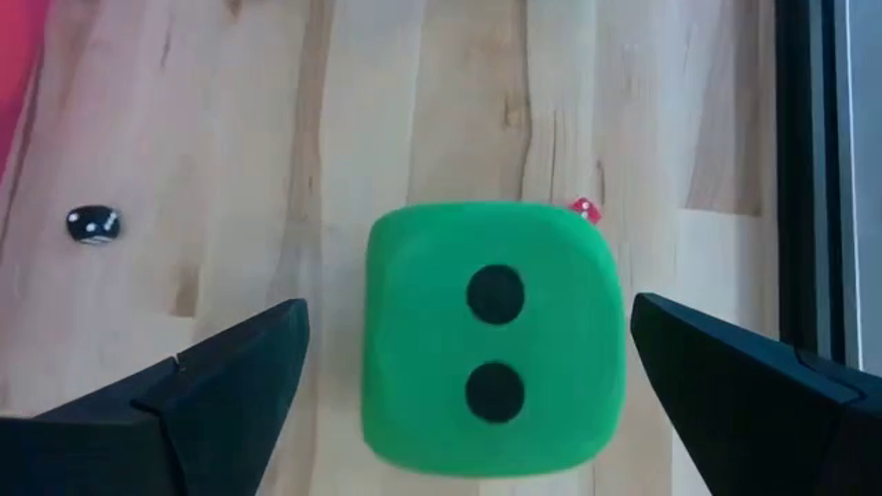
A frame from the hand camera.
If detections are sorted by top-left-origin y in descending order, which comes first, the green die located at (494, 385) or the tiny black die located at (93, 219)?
the green die
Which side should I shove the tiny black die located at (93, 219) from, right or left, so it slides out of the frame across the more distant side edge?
left
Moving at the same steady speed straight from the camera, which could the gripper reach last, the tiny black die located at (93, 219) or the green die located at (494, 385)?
the tiny black die
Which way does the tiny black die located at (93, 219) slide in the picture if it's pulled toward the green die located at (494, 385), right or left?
right
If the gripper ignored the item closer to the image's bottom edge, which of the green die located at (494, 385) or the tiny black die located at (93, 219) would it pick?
the tiny black die
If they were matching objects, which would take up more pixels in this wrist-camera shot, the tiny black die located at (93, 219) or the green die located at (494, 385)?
the green die
